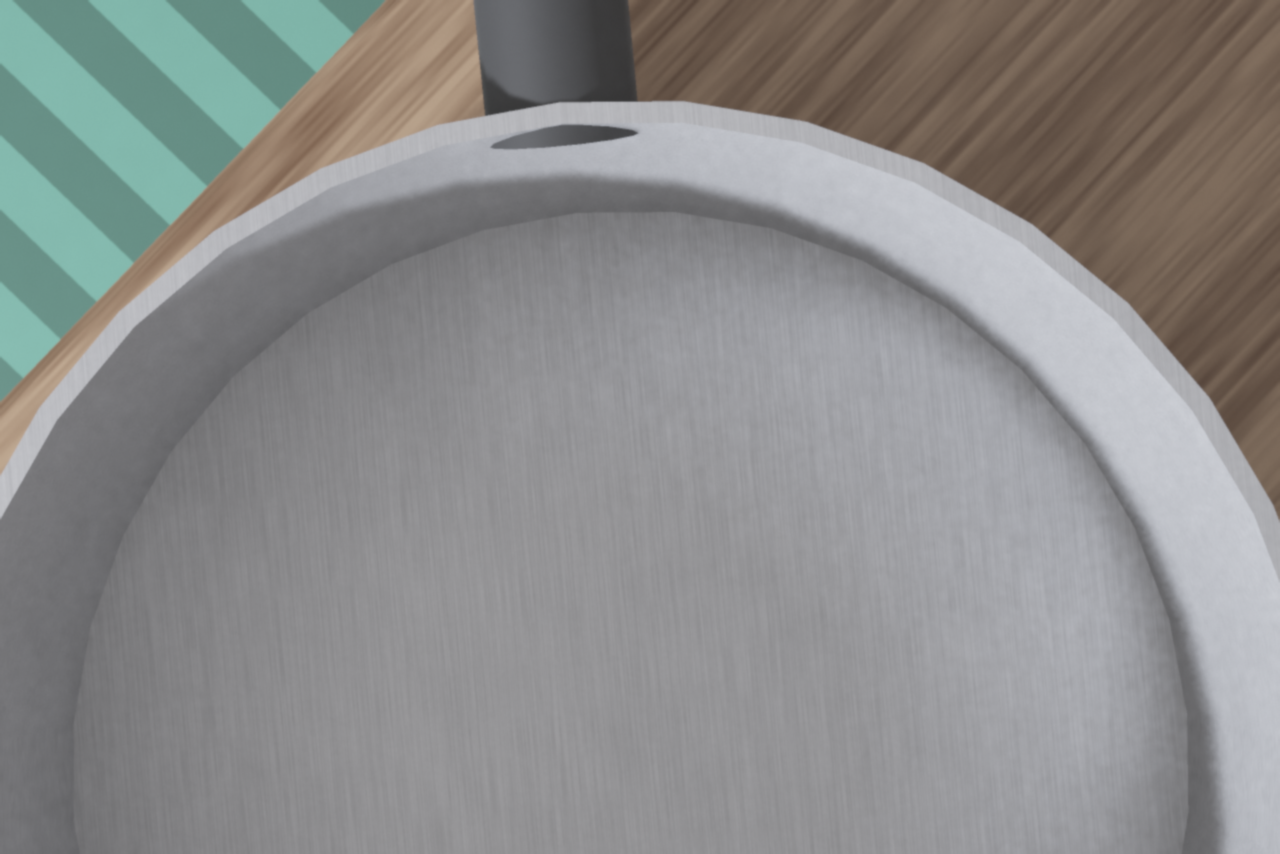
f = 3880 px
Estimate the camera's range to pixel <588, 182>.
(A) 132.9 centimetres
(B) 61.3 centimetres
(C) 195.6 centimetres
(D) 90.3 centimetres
B

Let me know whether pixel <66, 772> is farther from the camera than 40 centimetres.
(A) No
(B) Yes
B

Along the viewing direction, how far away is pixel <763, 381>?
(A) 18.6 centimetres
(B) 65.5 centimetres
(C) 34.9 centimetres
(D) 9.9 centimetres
B

